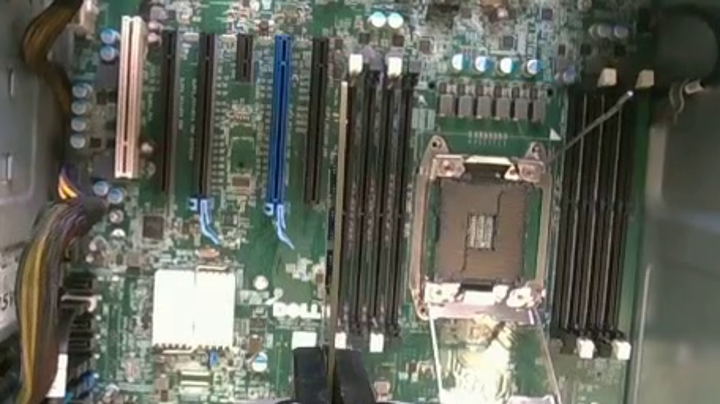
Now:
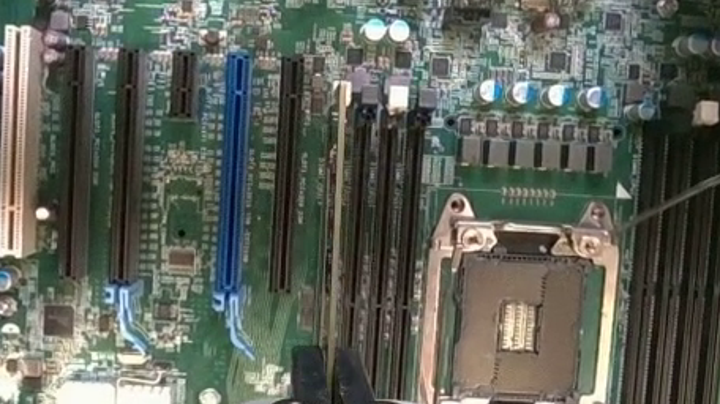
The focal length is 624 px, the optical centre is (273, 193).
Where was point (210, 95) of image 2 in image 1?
[262, 66]
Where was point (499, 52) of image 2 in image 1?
[466, 36]
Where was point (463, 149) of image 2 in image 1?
[440, 104]
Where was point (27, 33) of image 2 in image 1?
[137, 22]
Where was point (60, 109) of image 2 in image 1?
[157, 75]
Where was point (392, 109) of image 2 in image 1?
[390, 75]
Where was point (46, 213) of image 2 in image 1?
[149, 148]
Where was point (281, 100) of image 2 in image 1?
[312, 69]
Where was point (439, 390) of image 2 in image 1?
[424, 277]
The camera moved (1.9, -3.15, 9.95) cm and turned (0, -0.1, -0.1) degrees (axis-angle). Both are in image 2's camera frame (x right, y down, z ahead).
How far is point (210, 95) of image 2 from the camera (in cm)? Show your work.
Same point in image 1: (262, 66)
Lens distortion: small
With the camera's turn undone = (262, 66) rotated by (0, 0.1, 0.1) degrees = (263, 66)
Shift in x = 263 - 210 = 53 px
Pixels from centre = 263 - 273 = -10 px
Depth = (focal length × move right - pixels from centre × move ahead) / shift = (624 × 1.9 - (-10) × 9.95) / 53 = (1185.6 - (-99.5)) / 53 = 1285.1 / 53 = 24.2 cm
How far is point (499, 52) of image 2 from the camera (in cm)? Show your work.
Same point in image 1: (466, 36)
Lens distortion: small
With the camera's turn undone = (466, 36) rotated by (0, 0.1, 0.1) degrees = (467, 36)
Shift in x = 467 - 499 = -32 px
Pixels from centre = 467 - 273 = 194 px
Depth = (focal length × move right - pixels from centre × move ahead) / shift = (624 × 1.9 - 194 × 9.95) / (-32) = (1185.6 - 1930.3) / (-32) = -744.7 / (-32) = 23.3 cm
